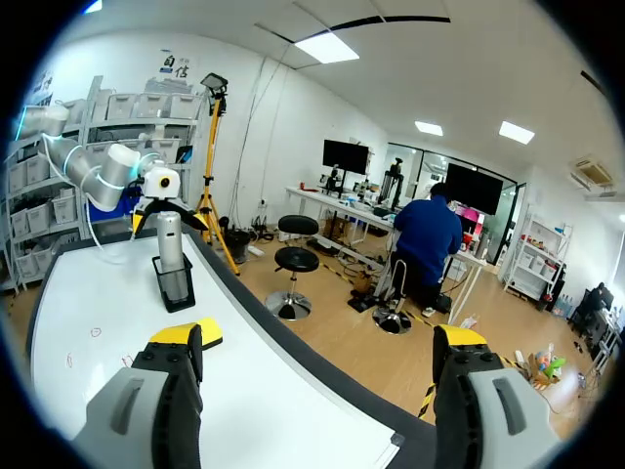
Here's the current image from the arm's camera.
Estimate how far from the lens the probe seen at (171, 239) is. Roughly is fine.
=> 0.3 m.
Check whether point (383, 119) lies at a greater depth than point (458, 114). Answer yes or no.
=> Yes.
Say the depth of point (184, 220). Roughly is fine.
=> 0.4 m.
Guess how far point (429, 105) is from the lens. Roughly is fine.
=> 2.6 m.
